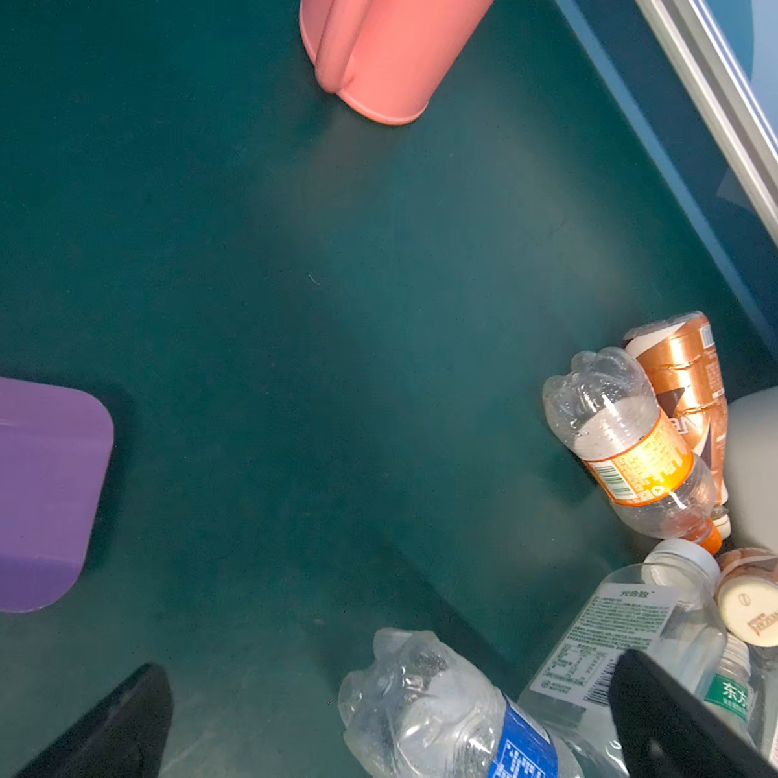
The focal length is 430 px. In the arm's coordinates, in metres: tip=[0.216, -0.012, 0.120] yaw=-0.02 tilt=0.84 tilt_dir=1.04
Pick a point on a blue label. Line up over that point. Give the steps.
Blue label: at (524, 749)
Spot straight below the gripper: (255, 605)
Error right in the image: about 0.098 m
Error up in the image: about -0.052 m
Image right, in the arm's axes = (cos(yaw), sin(yaw)) = (cos(-0.02), sin(-0.02)) = (1.000, -0.020)
Image up, in the arm's axes = (-sin(yaw), cos(yaw)) = (0.020, 1.000)
Move = error right * image right + error up * image up = 0.098 * (1.000, -0.020) + (-0.052) * (0.020, 1.000) = (0.097, -0.054) m
New position = tip + move = (0.216, -0.012) + (0.097, -0.054) = (0.313, -0.066) m
Distance to move = sqrt(0.097^2 + (-0.054)^2) = 0.111 m
Lined up to begin with (within 0.02 m)? 0.111 >= 0.02, so no
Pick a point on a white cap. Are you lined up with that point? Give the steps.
White cap: at (758, 606)
Spot straight below the gripper: (255, 605)
Error right in the image: about 0.242 m
Error up in the image: about -0.007 m
Image right, in the arm's axes = (cos(yaw), sin(yaw)) = (cos(-0.02), sin(-0.02)) = (1.000, -0.020)
Image up, in the arm's axes = (-sin(yaw), cos(yaw)) = (0.020, 1.000)
Move = error right * image right + error up * image up = 0.242 * (1.000, -0.020) + (-0.007) * (0.020, 1.000) = (0.242, -0.012) m
New position = tip + move = (0.216, -0.012) + (0.242, -0.012) = (0.458, -0.024) m
Distance to move = sqrt(0.242^2 + (-0.012)^2) = 0.242 m
Lined up (within 0.02 m)? 0.242 >= 0.02, so no
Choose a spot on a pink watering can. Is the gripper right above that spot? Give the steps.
Pink watering can: at (382, 47)
Spot straight below the gripper: (255, 605)
Error right in the image: about 0.040 m
Error up in the image: about 0.268 m
Image right, in the arm's axes = (cos(yaw), sin(yaw)) = (cos(-0.02), sin(-0.02)) = (1.000, -0.020)
Image up, in the arm's axes = (-sin(yaw), cos(yaw)) = (0.020, 1.000)
Move = error right * image right + error up * image up = 0.040 * (1.000, -0.020) + 0.268 * (0.020, 1.000) = (0.045, 0.267) m
New position = tip + move = (0.216, -0.012) + (0.045, 0.267) = (0.261, 0.255) m
Distance to move = sqrt(0.045^2 + 0.267^2) = 0.271 m
Lined up (within 0.02 m)? 0.271 >= 0.02, so no
